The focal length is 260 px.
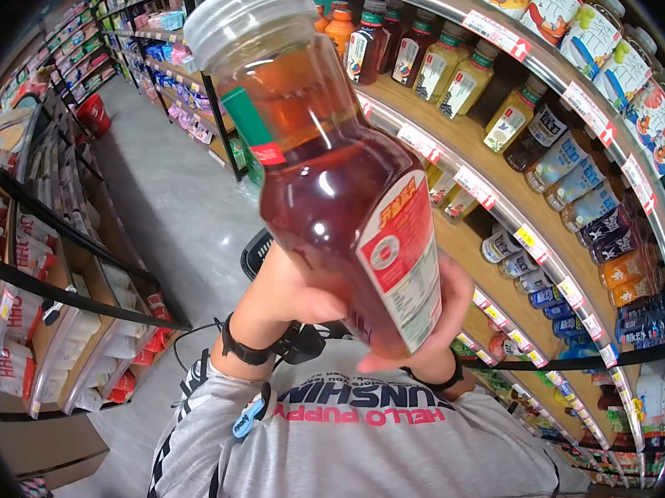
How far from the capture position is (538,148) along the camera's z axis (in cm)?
35.1

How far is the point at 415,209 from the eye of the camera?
3.49 inches

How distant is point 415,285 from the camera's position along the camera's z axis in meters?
0.109

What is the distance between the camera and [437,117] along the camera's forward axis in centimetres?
45.9

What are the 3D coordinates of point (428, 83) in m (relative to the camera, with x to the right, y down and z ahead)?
(0.197, -0.350, 0.427)

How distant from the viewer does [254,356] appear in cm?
22.9

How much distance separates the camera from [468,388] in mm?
285

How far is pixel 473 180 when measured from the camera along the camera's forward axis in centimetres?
42.3

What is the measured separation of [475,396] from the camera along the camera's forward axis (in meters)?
0.262

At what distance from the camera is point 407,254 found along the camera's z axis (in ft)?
0.309

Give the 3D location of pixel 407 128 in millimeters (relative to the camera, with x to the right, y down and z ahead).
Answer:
(145, -239, 449)
